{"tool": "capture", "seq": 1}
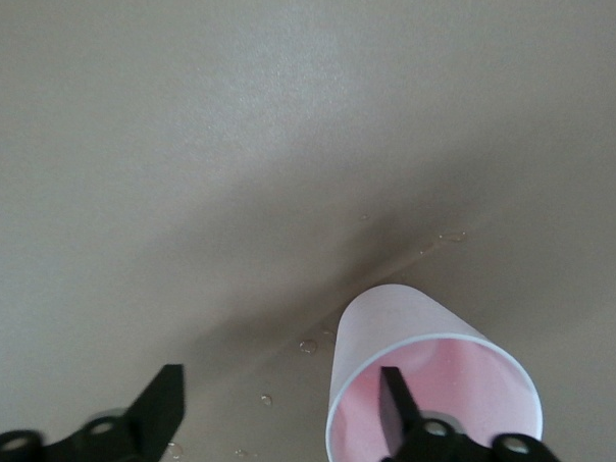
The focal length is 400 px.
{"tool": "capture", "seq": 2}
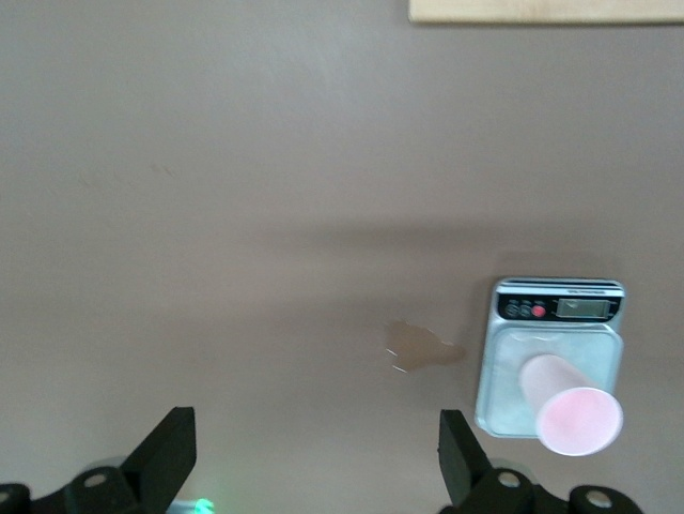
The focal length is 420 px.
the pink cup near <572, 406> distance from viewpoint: 39.0 cm
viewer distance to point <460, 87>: 41.4 cm
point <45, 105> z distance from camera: 42.9 cm
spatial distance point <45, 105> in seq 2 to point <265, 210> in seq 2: 25.1 cm
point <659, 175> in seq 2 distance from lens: 43.4 cm
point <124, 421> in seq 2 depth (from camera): 54.9 cm
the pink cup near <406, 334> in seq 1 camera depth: 13.4 cm
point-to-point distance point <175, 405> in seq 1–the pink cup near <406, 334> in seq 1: 8.9 cm
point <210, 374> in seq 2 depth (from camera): 52.4 cm
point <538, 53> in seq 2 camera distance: 40.2 cm
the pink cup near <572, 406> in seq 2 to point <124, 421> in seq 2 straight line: 54.1 cm
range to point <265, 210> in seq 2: 45.8 cm
